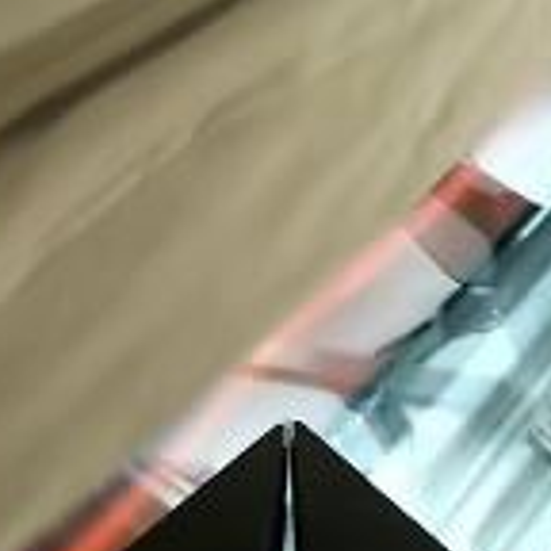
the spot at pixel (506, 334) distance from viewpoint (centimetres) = 54.5
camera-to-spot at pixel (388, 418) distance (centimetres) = 48.9
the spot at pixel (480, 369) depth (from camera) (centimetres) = 53.8
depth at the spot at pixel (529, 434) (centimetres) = 58.2
